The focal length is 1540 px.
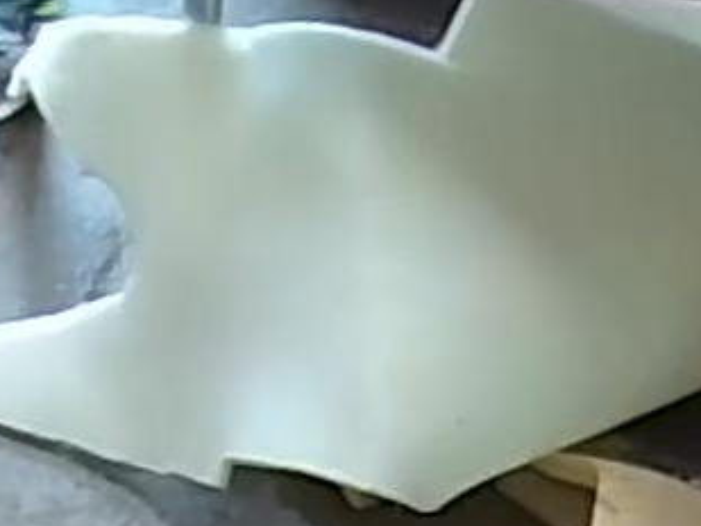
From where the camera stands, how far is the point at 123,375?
83.0cm

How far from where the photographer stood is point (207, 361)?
2.599 ft

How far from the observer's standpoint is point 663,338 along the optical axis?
0.791 m

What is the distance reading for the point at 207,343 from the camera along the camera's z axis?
79.3 cm

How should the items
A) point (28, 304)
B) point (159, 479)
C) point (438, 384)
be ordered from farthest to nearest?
point (28, 304) → point (159, 479) → point (438, 384)

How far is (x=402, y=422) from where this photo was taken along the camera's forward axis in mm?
731

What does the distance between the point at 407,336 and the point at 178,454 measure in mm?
147

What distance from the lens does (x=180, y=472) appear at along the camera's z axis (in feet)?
2.619

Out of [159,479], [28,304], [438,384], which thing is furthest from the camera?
[28,304]

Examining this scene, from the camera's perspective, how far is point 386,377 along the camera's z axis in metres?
0.734

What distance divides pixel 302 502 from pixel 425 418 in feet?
0.415

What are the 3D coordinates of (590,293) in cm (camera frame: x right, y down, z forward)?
(11.7, 1.5, 77.0)

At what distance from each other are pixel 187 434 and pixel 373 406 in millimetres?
117

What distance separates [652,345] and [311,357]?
0.172 metres

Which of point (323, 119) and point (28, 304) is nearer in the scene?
point (323, 119)

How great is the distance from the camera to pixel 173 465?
79.9cm

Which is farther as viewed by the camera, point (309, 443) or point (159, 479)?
point (159, 479)

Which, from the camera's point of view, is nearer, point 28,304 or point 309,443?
point 309,443

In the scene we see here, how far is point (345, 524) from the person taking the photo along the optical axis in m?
0.823

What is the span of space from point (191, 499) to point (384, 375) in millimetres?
158

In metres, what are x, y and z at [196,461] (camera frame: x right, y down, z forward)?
(-0.080, 0.103, 0.789)

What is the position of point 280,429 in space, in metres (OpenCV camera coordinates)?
(-0.035, 0.082, 0.758)

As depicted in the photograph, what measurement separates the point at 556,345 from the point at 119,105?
290 millimetres
